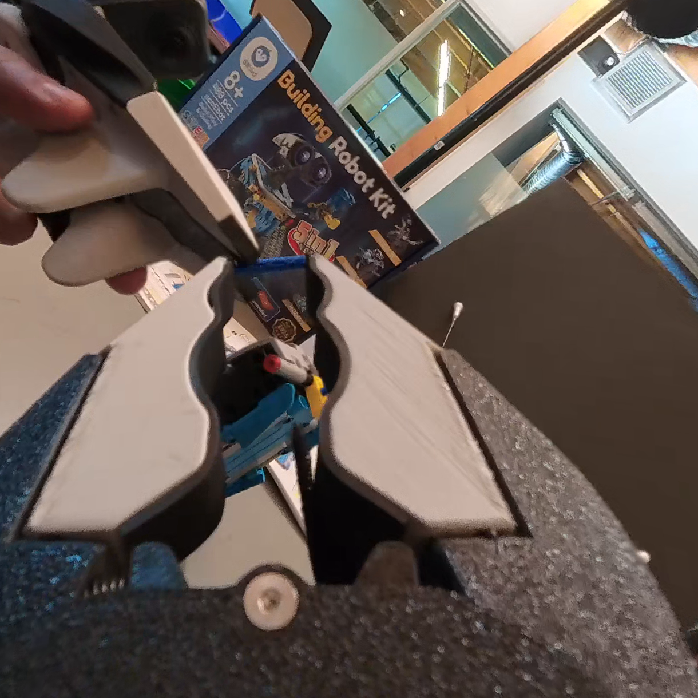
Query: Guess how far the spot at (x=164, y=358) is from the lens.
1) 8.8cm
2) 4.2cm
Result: 1
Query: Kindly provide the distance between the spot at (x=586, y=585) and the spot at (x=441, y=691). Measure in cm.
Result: 2.5cm
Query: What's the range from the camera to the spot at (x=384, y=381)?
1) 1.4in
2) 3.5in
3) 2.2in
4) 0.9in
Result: 2
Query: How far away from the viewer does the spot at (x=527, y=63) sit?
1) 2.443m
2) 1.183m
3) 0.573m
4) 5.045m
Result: 1
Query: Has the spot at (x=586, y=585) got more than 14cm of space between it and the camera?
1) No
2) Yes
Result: 1
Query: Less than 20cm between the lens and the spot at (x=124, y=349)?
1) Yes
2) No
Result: 1
